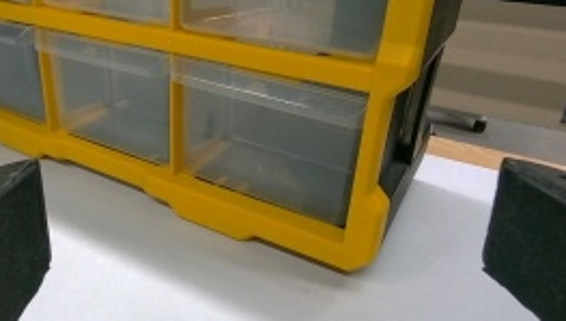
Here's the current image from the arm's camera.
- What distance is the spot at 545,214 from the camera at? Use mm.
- 86 millimeters
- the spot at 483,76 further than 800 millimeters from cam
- Yep
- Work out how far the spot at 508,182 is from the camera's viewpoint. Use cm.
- 9.3 centimeters
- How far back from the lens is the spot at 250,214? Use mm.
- 275 millimeters
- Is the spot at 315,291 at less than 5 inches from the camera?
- Nope
